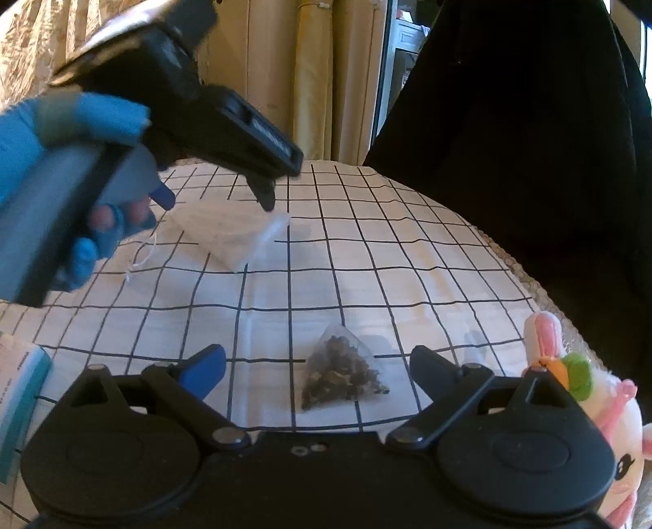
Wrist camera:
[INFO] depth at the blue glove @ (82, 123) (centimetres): 6.4
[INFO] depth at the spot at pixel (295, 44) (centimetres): 113.2
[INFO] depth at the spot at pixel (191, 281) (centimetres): 22.8
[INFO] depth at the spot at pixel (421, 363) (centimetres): 11.3
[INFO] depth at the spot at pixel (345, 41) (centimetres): 105.6
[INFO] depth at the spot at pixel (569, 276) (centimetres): 25.6
